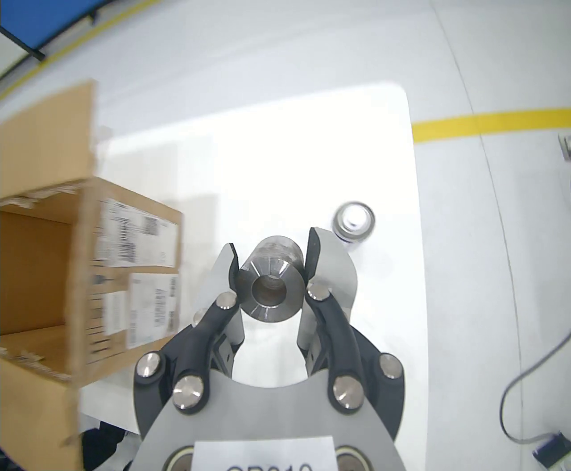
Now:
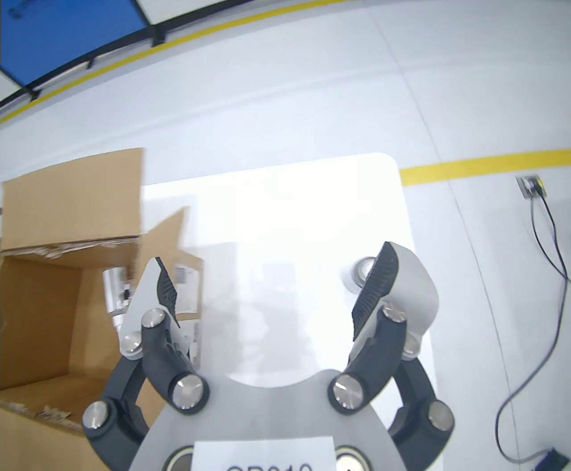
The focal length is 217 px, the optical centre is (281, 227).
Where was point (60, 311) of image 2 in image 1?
[52, 264]
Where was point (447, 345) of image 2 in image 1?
[458, 316]
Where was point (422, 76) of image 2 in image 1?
[457, 13]
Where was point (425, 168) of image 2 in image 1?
[455, 122]
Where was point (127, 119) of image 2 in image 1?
[131, 76]
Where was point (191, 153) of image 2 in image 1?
[196, 109]
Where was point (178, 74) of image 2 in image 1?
[181, 22]
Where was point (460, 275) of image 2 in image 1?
[481, 244]
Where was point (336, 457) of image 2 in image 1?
on the gripper
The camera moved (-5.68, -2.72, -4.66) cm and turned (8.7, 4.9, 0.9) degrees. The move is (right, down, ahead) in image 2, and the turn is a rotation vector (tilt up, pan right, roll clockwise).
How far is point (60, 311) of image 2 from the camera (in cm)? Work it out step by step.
In image 1: (52, 264)
Lens distortion: too large to triangulate
Depth ≈ 39.1 cm
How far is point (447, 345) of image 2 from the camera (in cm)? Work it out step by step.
In image 1: (458, 316)
Lens distortion: too large to triangulate
Depth ≈ 76.0 cm
